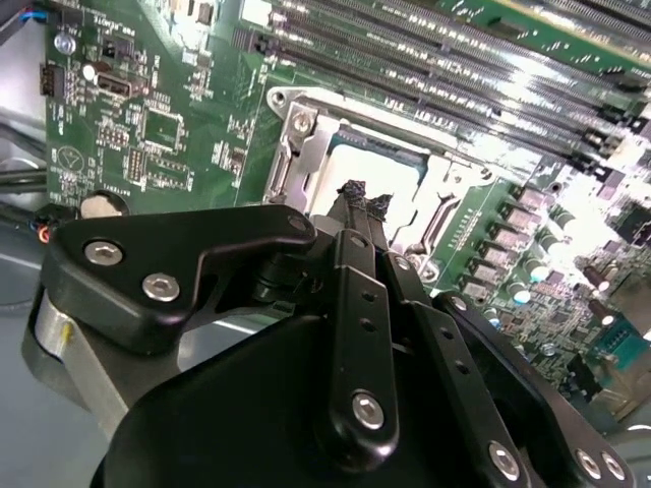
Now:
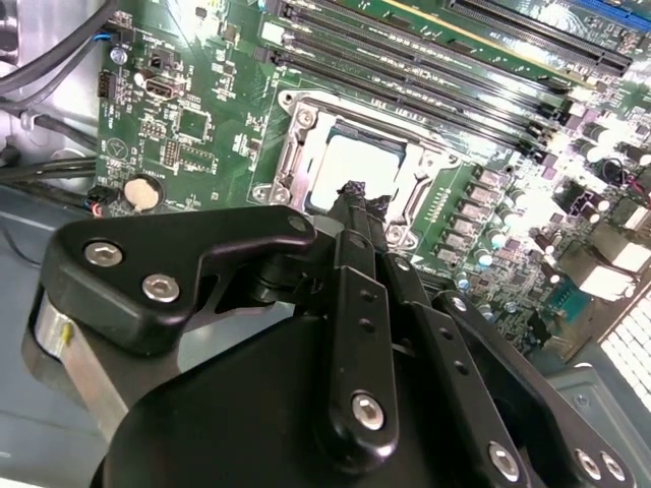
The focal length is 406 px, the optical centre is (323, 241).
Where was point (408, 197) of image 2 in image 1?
[429, 221]
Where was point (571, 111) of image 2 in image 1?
[643, 115]
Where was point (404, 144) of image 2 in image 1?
[425, 156]
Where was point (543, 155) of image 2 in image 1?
[606, 171]
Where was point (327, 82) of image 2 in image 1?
[328, 77]
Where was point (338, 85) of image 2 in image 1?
[342, 81]
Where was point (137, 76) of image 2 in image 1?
[87, 69]
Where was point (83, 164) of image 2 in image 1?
[36, 176]
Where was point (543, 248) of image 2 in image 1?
[595, 283]
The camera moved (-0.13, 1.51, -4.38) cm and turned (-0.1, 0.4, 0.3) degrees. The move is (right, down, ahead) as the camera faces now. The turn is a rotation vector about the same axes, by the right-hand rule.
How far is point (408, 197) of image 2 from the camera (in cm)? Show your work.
Same point in image 1: (429, 221)
Lens distortion: small
Without the rotation = (429, 221) rotated by (0.1, -0.4, -0.3) degrees = (426, 220)
Disparity in y = 220 - 197 = 23 px
Pixels from centre = 220 - 241 = -21 px
Depth = (focal length * move down - pixels from centre * move ahead) / disparity = (406 * 1.51 - (-21) * (-4.38)) / 23 = (613.06 - 91.98) / 23 = 521.08 / 23 = 22.7 cm
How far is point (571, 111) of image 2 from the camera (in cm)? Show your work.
Same point in image 1: (643, 115)
Lens distortion: small
Without the rotation = (643, 115) rotated by (0.1, -0.4, -0.3) degrees = (638, 113)
Disparity in x = 638 - 571 = 67 px
Pixels from centre = 638 - 323 = 315 px
Depth = (focal length * move right - pixels from centre * move ahead) / disparity = (406 * (-0.13) - 315 * (-4.38)) / 67 = (-52.78 - (-1379.7)) / 67 = 1326.92 / 67 = 19.8 cm
